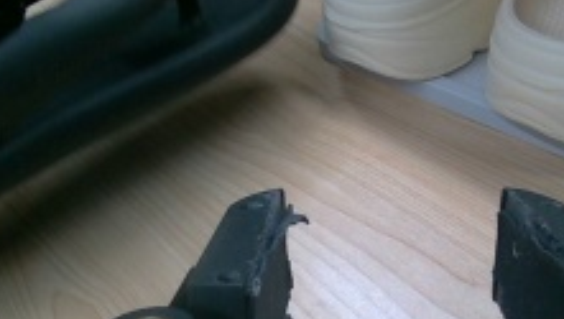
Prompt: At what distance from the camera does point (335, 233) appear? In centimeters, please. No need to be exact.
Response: 25 cm

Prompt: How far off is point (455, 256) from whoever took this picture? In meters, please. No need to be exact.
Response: 0.22 m

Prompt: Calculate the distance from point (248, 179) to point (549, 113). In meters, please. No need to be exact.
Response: 0.15 m

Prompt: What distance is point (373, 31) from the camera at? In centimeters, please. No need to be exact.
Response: 27 cm

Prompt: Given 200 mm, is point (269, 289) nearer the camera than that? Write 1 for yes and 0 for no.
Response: 1

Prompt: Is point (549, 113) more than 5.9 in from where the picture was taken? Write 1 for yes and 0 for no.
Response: 1

